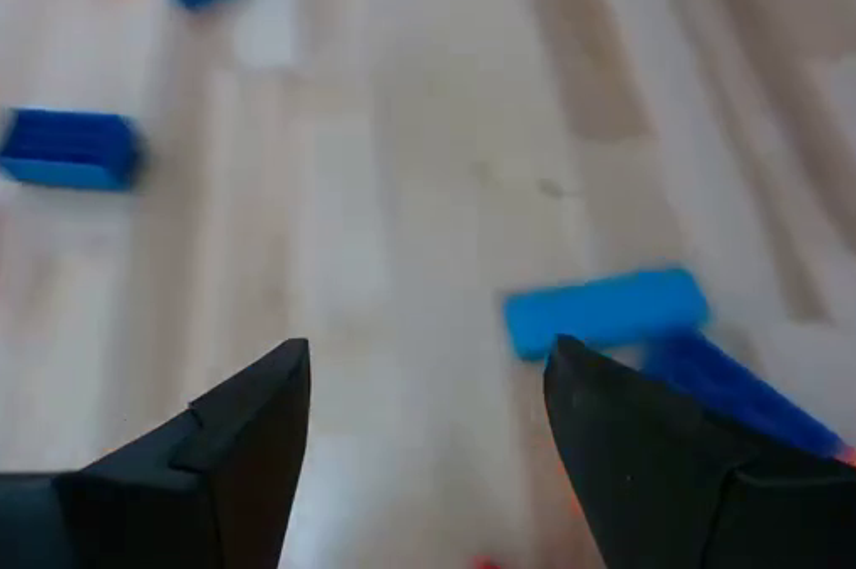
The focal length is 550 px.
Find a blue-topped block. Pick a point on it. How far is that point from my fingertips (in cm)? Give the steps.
Where the fingertips would meet: at (424, 366), depth ≈ 11.0 cm
Blue-topped block: at (63, 148), depth ≈ 26.1 cm
Ahead = object depth − fingertip depth = 26.1 − 11.0 = 15.1 cm
Right of the fingertips ≈ -16.0 cm
Down from the fingertips ≈ -7.8 cm
Distance = √(ahead² + right² + down²) = √(15.1² + (-16.0)² + (-7.8)²) = 23.3 cm
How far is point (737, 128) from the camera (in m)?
0.265
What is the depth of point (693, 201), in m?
0.250
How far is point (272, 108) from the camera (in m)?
0.290
